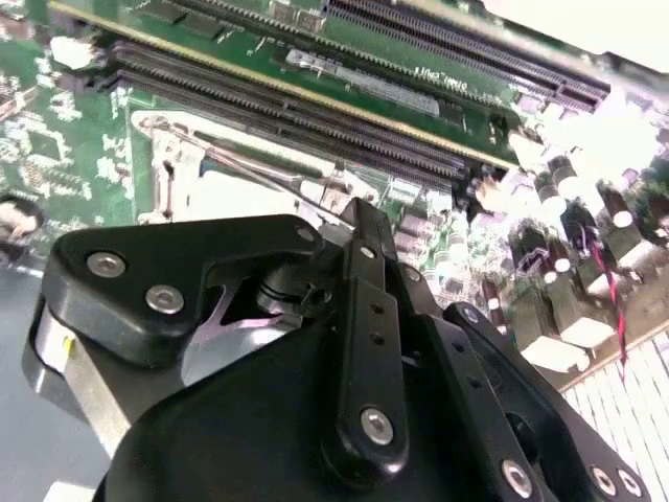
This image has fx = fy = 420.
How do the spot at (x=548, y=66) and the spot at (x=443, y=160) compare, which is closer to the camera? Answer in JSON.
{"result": "spot at (x=548, y=66)"}

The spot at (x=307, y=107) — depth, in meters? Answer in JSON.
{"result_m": 0.148}

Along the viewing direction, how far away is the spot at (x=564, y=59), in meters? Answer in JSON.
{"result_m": 0.063}

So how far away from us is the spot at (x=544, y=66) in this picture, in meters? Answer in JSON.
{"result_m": 0.123}

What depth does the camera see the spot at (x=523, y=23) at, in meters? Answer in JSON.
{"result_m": 0.061}

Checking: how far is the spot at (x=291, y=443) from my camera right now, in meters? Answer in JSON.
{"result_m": 0.062}

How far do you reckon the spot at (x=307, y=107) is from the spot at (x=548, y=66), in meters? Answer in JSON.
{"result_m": 0.078}

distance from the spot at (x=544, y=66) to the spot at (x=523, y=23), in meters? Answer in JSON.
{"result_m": 0.073}

